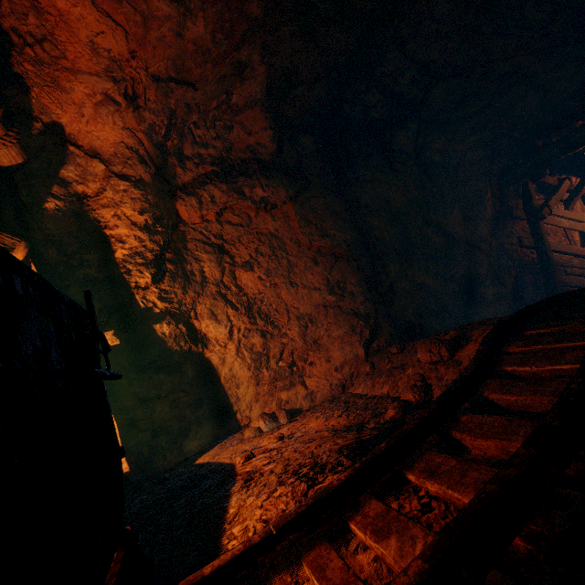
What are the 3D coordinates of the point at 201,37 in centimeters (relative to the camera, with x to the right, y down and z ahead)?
(-103, -288, 331)

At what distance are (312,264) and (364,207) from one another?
5.65ft

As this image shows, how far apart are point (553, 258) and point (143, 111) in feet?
25.9

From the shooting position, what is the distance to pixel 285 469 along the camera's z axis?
212 centimetres

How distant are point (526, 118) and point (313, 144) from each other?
449cm

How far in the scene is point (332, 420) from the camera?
315 cm

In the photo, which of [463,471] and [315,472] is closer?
[463,471]

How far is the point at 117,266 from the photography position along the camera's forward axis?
12.0 feet

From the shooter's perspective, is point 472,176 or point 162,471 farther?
point 472,176

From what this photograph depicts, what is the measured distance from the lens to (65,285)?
130 inches

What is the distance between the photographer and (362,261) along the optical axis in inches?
190

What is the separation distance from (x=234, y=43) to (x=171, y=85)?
0.92m

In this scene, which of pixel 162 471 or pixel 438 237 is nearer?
pixel 162 471

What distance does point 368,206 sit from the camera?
5.45m

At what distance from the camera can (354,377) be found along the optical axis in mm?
4090

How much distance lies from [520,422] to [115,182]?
450 cm

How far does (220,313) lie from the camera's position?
4184 millimetres

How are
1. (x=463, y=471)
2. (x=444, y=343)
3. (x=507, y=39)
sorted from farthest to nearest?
(x=507, y=39), (x=444, y=343), (x=463, y=471)

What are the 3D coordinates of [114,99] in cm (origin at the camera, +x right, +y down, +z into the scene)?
(-198, -215, 326)

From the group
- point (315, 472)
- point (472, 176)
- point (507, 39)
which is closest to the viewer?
point (315, 472)

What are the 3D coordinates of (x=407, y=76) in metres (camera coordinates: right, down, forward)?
(1.96, -3.69, 5.00)

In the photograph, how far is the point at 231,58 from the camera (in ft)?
12.1

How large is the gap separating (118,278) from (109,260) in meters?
0.25
